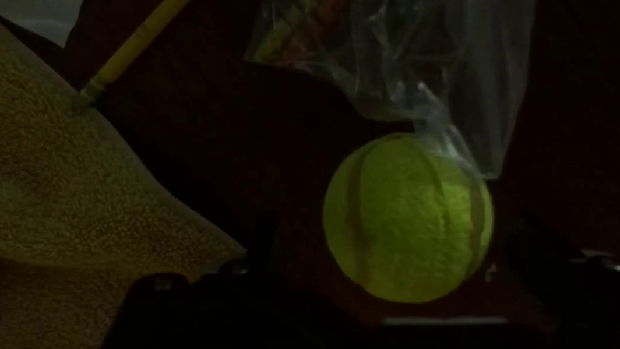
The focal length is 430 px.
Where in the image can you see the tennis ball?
(406, 218)

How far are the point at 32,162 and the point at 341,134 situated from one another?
133mm

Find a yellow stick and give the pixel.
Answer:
(157, 20)

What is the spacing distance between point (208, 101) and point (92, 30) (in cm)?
5.3

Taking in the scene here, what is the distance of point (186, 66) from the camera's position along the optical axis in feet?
0.580

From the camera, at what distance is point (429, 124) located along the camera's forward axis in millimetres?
134

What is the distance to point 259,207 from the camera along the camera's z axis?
199 millimetres

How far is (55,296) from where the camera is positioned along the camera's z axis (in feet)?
0.685

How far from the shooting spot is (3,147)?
18.3 cm

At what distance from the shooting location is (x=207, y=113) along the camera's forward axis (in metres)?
0.184

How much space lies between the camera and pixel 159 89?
0.592ft

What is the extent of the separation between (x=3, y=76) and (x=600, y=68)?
0.803ft

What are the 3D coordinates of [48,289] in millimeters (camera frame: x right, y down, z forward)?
(-125, 55, 207)

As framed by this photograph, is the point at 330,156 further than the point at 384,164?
Yes

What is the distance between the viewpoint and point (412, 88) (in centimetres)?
13.1

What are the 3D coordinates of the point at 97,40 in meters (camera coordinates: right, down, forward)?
(-0.086, -0.054, 0.174)

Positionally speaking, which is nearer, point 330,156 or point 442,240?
point 442,240

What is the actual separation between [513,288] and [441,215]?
107 millimetres

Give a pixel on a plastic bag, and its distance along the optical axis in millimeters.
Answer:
[453,43], 125 millimeters

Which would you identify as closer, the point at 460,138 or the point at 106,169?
the point at 460,138
